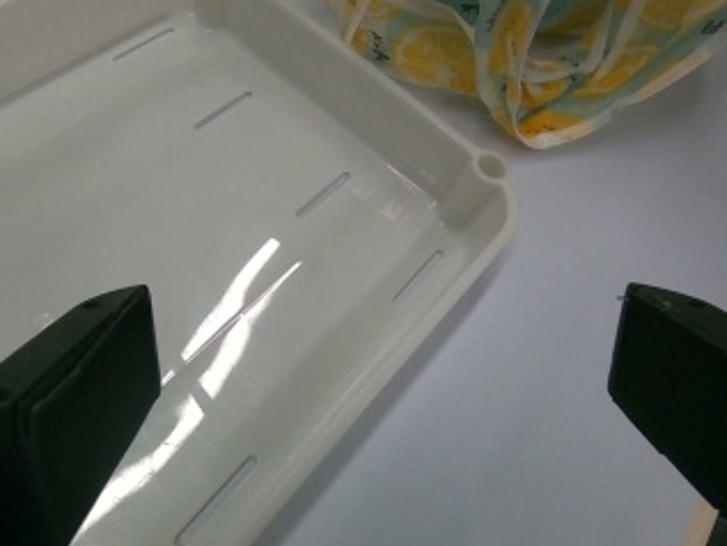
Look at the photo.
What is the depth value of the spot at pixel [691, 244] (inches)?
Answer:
The camera is 10.3 inches from the spot at pixel [691, 244].
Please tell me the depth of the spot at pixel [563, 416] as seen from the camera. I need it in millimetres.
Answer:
The spot at pixel [563, 416] sits about 205 millimetres away.
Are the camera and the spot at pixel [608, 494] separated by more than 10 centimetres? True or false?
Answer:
true
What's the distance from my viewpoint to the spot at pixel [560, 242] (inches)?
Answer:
9.6 inches, roughly.
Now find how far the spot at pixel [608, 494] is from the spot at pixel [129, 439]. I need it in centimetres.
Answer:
Approximately 18.7 centimetres.
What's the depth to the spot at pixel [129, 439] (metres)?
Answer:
0.078 metres, roughly.
